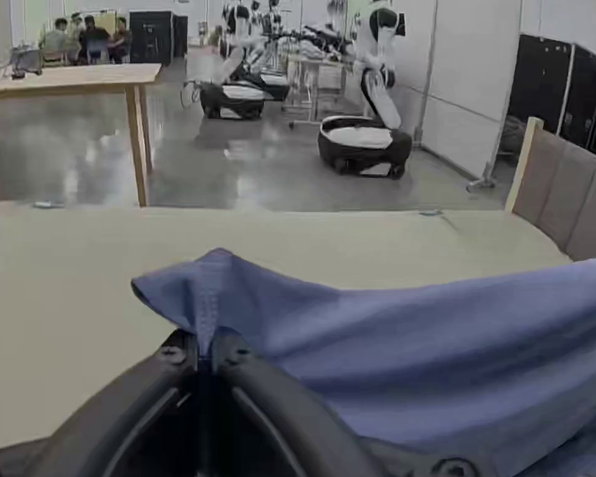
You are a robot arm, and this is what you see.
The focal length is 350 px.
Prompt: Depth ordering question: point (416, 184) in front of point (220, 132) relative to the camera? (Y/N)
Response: Y.

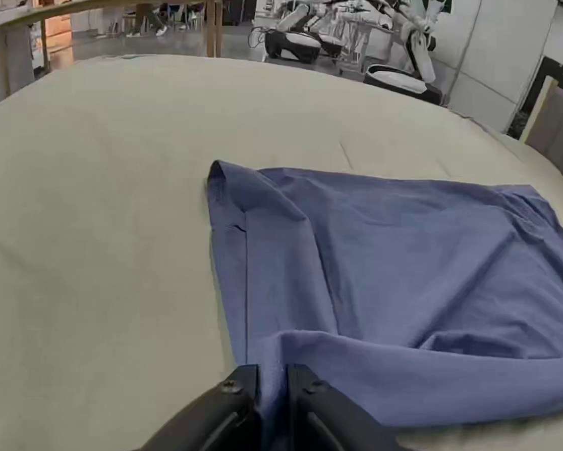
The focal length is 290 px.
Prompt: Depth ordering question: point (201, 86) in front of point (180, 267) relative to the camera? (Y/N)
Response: N.

